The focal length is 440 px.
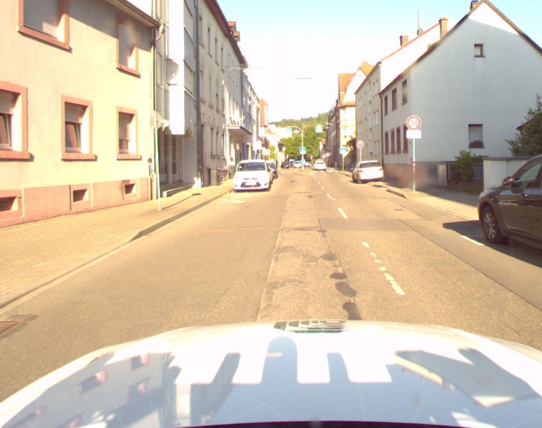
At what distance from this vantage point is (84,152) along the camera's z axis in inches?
521

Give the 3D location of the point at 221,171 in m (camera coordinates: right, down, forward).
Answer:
(-3.41, -3.15, 31.92)

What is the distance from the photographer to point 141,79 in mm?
16122

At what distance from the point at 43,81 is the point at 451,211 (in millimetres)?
11518

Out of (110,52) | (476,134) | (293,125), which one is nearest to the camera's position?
(110,52)

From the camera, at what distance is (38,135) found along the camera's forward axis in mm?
11467

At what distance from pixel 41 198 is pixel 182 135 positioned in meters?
11.0

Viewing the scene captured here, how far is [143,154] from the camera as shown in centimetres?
1644

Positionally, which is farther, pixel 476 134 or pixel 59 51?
pixel 476 134

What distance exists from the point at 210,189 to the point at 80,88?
1041cm

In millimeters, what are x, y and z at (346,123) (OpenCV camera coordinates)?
(13058, -15238, 73216)

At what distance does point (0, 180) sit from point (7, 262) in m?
4.23

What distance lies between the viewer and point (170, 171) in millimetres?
20798

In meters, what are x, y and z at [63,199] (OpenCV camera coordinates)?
(-5.51, -0.44, 12.39)

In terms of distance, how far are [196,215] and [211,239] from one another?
426cm

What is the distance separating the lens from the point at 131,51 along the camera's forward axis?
51.1 feet

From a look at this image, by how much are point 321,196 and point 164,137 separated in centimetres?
1037

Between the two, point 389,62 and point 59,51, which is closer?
point 59,51

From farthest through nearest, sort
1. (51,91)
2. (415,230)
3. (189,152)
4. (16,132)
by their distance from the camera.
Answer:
(189,152)
(51,91)
(16,132)
(415,230)

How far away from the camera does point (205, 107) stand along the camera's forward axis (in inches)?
1033

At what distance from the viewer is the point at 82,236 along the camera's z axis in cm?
903

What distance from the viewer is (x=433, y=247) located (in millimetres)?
7436

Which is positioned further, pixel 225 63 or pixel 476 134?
pixel 225 63
